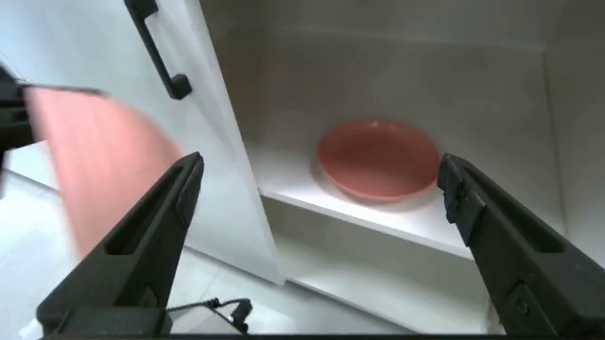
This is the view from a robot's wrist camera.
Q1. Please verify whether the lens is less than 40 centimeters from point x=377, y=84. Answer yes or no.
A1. no

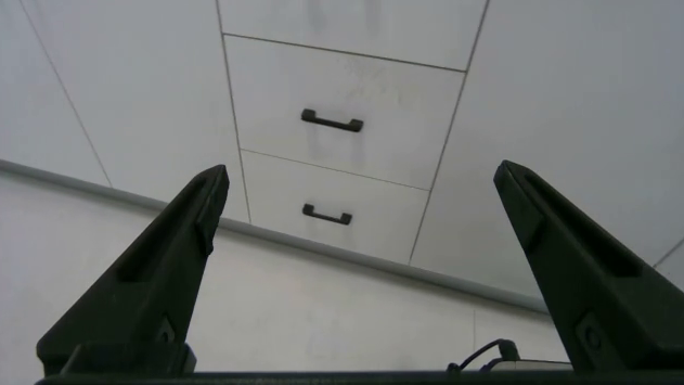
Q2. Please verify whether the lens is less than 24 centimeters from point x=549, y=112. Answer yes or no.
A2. no

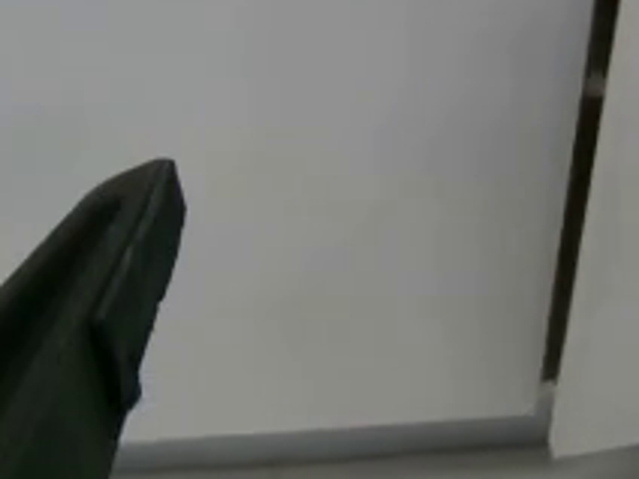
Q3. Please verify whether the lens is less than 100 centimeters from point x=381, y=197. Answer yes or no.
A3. yes

